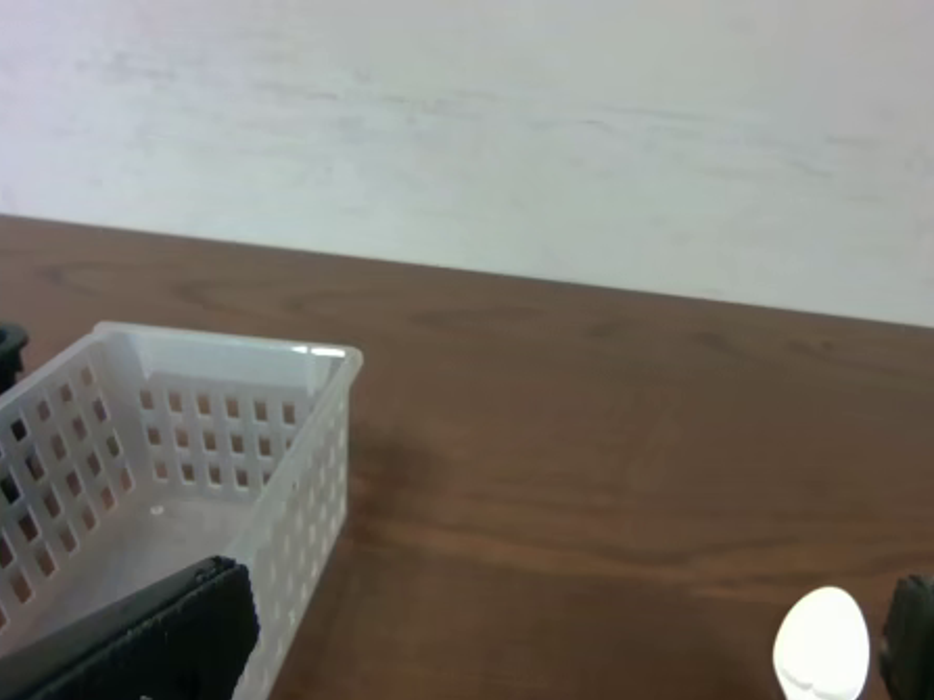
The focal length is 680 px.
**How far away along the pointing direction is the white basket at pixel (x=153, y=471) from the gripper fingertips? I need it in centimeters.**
about 21.1 centimeters

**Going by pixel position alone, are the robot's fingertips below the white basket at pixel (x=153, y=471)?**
yep

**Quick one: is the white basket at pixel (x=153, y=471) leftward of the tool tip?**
yep

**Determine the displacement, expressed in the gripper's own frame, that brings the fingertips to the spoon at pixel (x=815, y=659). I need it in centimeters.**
right by 10.4 centimeters, down by 15.3 centimeters, forward by 13.4 centimeters

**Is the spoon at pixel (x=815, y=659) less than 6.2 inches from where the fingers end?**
nope

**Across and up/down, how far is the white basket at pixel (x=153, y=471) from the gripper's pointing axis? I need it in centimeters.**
left by 20.5 centimeters, down by 11.2 centimeters

